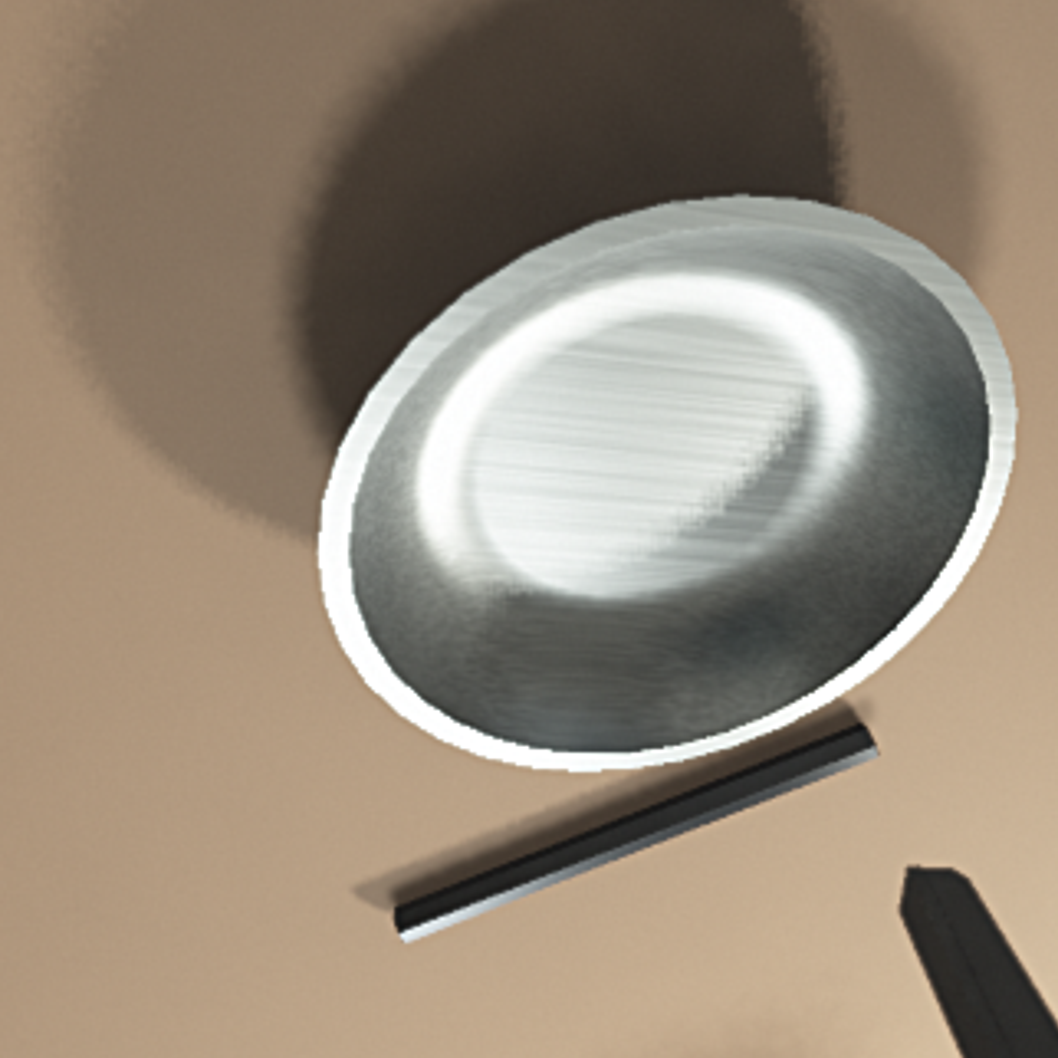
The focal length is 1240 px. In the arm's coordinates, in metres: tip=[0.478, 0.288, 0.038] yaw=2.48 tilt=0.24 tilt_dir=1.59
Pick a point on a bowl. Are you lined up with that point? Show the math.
Bowl: pixel (668, 484)
Spot straight below the gripper: (304, 478)
Error right in the picture ≈ 0.044 m
Error up in the picture ≈ -0.004 m
Picture right, in the arm's axes = (cos(yaw), sin(yaw)) = (cos(2.48), sin(2.48)) = (-0.789, 0.614)
Picture up, in the arm's axes = (-sin(yaw), cos(yaw)) = (-0.614, -0.789)
Move = error right × picture right + error up × picture up = 0.044 × (-0.789, 0.614) + (-0.004) × (-0.614, -0.789) = (-0.032, 0.030) m
Target = tip + move = (0.478, 0.288) + (-0.032, 0.030) = (0.446, 0.318) m
Length of the move = √((-0.032)² + 0.030²) = 0.044 m
Lined up (within 0.02 m)? 0.044 ≥ 0.02, so no
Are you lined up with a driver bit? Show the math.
Driver bit: pixel (635, 832)
Spot straight below the gripper: (304, 478)
Error right in the picture ≈ 0.045 m
Error up in the picture ≈ -0.072 m
Picture right, in the arm's axes = (cos(yaw), sin(yaw)) = (cos(2.48), sin(2.48)) = (-0.789, 0.614)
Picture up, in the arm's axes = (-sin(yaw), cos(yaw)) = (-0.614, -0.789)
Move = error right × picture right + error up × picture up = 0.045 × (-0.789, 0.614) + (-0.072) × (-0.614, -0.789) = (0.009, 0.084) m
Target = tip + move = (0.478, 0.288) + (0.009, 0.084) = (0.487, 0.372) m
Length of the move = √(0.009² + 0.084²) = 0.084 m
Lined up (within 0.02 m)? 0.084 ≥ 0.02, so no
